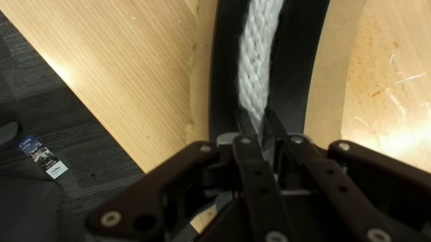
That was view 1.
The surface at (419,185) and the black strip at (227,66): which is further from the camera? black strip at (227,66)
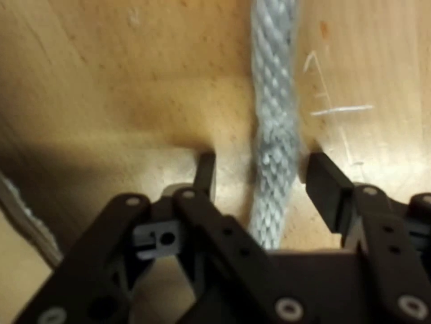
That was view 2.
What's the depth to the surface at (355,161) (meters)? 0.170
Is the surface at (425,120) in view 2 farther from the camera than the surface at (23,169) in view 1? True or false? False
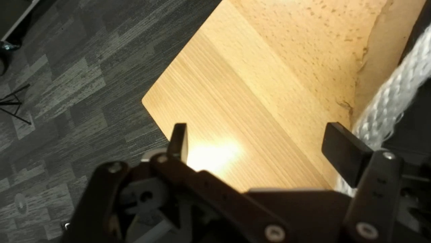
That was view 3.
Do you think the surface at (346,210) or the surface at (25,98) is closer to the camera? surface at (346,210)
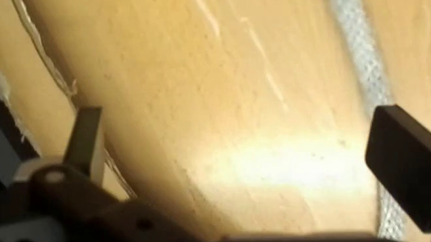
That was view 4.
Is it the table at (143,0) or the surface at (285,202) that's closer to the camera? table at (143,0)
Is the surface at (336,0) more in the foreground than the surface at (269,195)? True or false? True
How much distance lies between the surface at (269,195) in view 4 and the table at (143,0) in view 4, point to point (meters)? 0.189
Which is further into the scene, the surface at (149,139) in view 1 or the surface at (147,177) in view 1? surface at (149,139) in view 1
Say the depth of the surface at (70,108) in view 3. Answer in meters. 1.967
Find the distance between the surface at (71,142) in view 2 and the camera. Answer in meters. 0.149
